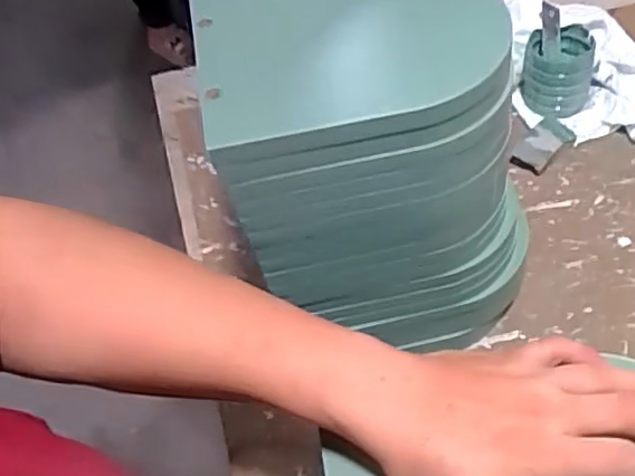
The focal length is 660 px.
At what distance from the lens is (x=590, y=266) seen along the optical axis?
0.545 metres

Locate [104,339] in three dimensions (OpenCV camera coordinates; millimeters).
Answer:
(-95, 50, 331)

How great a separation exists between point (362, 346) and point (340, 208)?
0.353 feet

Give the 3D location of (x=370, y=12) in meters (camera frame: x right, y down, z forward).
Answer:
(0.035, -0.125, 0.411)

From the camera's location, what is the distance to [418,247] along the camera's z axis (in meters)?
0.421

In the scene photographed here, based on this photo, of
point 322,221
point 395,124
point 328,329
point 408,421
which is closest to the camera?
point 408,421

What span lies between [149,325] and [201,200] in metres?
0.369

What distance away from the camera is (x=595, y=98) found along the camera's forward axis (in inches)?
26.09

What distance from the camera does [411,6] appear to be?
1.328 ft

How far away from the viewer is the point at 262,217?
0.390 meters

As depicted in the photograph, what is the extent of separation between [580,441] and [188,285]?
19.9 cm

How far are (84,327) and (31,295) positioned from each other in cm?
2.5

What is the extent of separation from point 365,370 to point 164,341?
95mm

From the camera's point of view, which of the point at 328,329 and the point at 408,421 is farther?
the point at 328,329

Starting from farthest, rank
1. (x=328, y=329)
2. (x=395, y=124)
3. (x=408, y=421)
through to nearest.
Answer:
(x=395, y=124)
(x=328, y=329)
(x=408, y=421)

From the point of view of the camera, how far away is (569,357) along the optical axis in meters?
0.304

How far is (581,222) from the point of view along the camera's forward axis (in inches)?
22.87

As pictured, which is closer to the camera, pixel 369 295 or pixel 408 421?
pixel 408 421

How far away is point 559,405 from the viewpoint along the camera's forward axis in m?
0.282

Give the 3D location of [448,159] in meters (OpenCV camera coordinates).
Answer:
(0.075, -0.043, 0.375)

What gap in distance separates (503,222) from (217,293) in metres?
0.217

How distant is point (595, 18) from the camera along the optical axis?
0.680 meters
